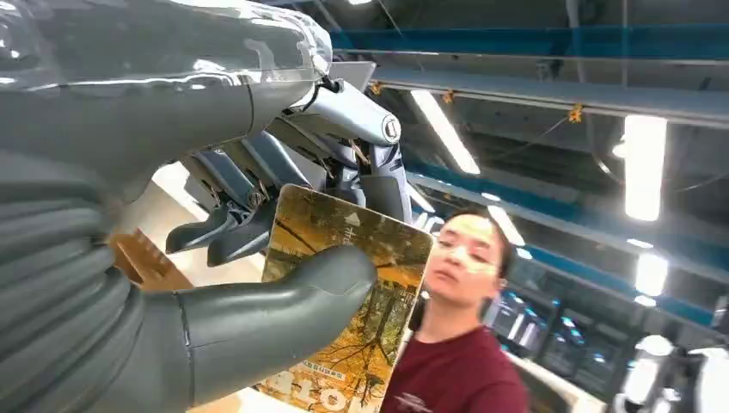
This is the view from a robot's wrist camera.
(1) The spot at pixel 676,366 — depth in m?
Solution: 1.35
